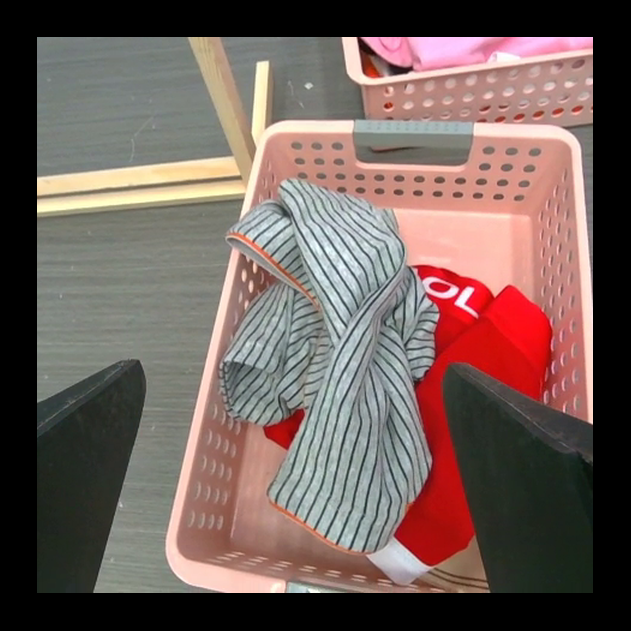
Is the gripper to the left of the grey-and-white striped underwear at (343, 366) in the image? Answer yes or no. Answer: Yes
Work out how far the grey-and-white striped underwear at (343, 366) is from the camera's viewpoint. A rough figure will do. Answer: 0.26 meters
